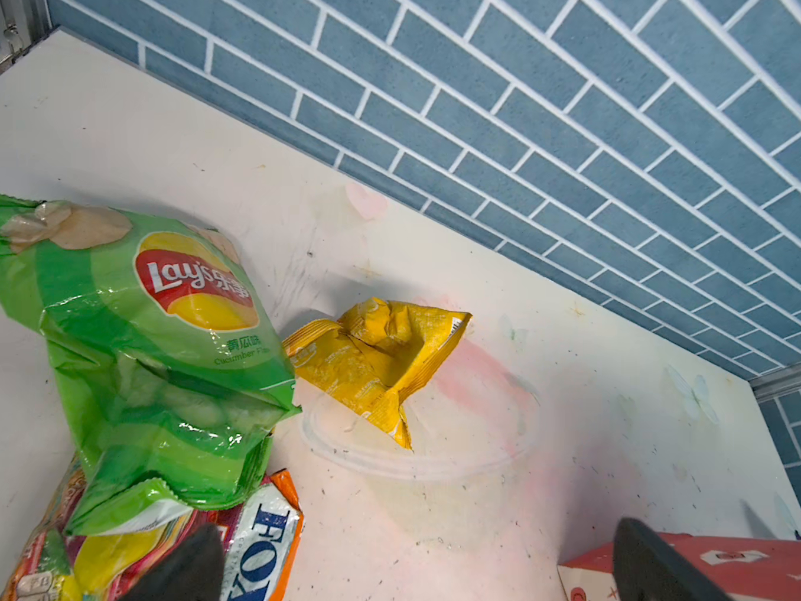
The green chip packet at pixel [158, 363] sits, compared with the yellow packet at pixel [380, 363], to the left in the photo.
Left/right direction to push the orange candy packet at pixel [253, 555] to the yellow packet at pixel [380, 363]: right.
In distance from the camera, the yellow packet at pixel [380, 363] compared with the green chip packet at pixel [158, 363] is farther.
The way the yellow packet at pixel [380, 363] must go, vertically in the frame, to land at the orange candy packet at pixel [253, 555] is down.
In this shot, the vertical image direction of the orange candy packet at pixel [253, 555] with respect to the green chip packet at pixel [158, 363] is down.
